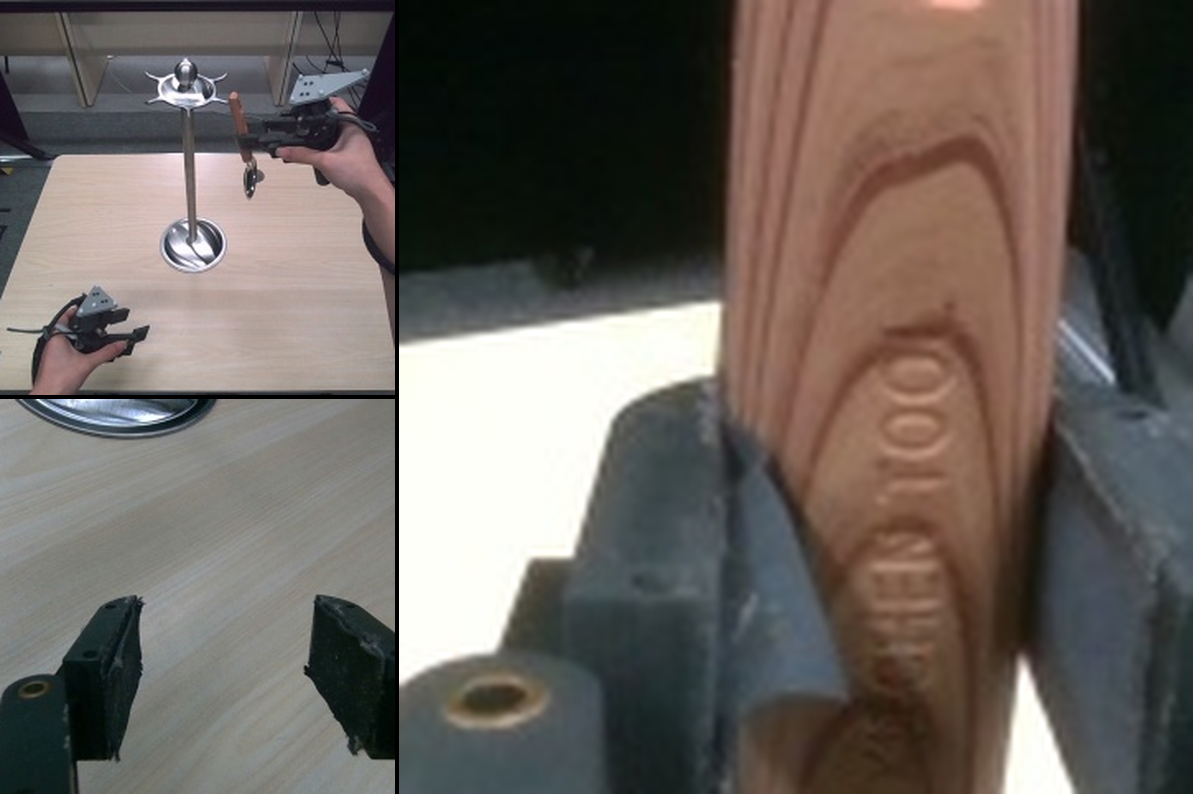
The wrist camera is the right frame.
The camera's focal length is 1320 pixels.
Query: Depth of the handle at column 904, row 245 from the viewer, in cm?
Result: I'd say 8.7 centimeters.
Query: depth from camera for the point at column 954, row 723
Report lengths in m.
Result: The depth is 0.099 meters.
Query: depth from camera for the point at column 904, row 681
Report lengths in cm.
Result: 9.7 centimeters, roughly.
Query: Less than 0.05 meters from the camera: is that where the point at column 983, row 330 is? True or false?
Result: False
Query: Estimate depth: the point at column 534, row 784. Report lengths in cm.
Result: Somewhere near 6.2 centimeters.
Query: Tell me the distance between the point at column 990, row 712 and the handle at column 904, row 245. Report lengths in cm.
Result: Best guess: 3.8 centimeters.
